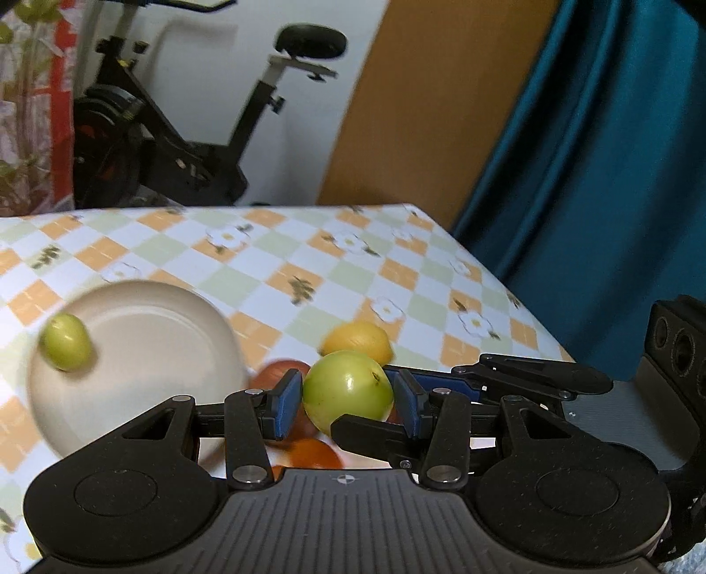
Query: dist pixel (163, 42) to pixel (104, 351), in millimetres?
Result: 1277
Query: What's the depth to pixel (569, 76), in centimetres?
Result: 44.7
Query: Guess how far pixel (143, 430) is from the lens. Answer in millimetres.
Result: 70
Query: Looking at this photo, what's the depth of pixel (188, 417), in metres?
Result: 0.080
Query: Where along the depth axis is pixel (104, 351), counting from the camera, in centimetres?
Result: 22.8
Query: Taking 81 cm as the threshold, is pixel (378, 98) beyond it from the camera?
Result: no
